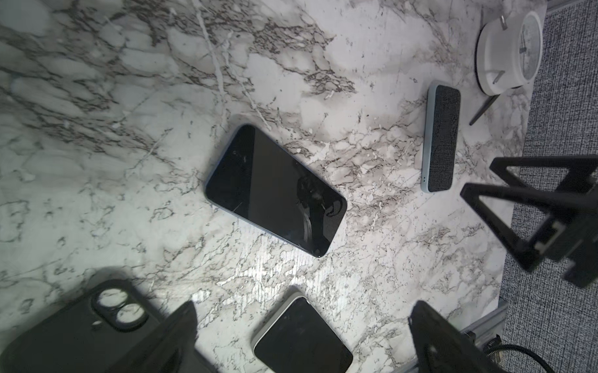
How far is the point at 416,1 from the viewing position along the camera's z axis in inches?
11.28

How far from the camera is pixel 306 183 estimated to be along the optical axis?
0.730 feet

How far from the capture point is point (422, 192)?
34.0 centimetres

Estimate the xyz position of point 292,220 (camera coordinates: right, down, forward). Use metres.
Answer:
(-0.006, 0.032, 0.220)

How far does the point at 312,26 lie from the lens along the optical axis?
0.714 feet

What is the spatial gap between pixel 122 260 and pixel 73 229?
3.5 centimetres

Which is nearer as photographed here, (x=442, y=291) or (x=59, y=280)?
(x=59, y=280)

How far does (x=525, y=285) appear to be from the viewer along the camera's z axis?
561 millimetres

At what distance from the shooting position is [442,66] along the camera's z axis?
0.331 meters

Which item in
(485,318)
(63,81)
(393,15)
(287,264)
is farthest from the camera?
(485,318)

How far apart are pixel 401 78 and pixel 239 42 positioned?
0.212m

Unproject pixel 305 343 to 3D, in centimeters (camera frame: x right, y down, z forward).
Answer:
(0.7, 16.3, 24.1)

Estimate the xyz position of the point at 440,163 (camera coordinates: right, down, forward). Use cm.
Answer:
(21.7, -3.3, 33.5)

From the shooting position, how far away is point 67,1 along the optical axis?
0.136 meters

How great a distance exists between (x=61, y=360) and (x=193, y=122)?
17.1 centimetres

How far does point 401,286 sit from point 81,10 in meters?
0.432

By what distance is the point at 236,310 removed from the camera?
0.209 meters

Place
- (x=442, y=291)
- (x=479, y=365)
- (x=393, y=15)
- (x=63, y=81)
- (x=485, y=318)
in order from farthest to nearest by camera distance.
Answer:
(x=485, y=318) > (x=442, y=291) > (x=393, y=15) > (x=63, y=81) > (x=479, y=365)

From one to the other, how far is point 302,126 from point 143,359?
197mm

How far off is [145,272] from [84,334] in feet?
0.147

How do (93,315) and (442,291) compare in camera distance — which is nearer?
(93,315)

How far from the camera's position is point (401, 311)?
0.343 meters

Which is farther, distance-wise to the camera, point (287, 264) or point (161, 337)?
point (287, 264)
